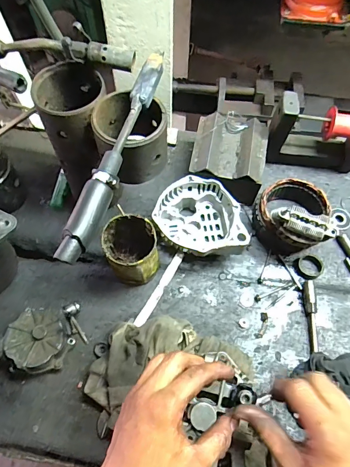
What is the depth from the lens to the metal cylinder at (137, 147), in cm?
43.4
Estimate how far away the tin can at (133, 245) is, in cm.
51.9
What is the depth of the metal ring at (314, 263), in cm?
55.7
